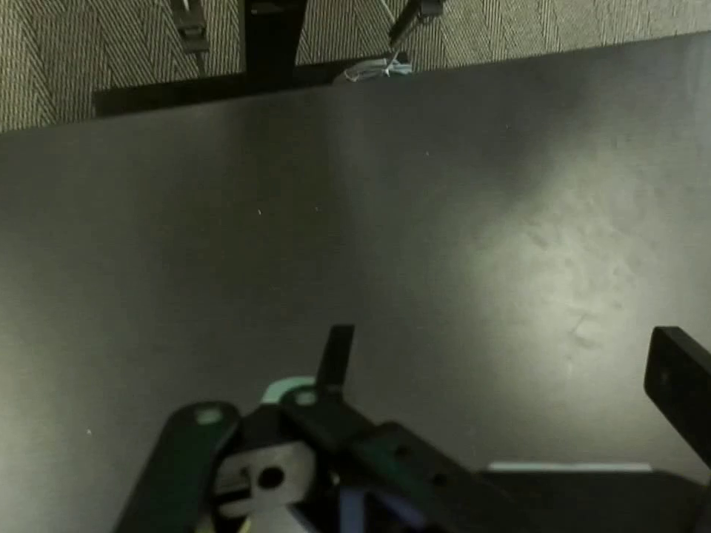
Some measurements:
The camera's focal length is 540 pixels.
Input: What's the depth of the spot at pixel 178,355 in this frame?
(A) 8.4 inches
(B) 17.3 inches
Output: B
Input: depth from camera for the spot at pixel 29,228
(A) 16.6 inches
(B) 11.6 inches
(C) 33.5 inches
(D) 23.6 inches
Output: A
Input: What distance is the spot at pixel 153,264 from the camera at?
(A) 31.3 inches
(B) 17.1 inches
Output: B
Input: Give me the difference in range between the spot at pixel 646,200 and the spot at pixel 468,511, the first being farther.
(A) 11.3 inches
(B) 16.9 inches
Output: B
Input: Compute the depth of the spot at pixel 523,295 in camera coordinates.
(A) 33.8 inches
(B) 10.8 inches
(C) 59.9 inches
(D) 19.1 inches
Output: D
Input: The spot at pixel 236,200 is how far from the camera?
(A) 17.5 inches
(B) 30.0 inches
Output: A
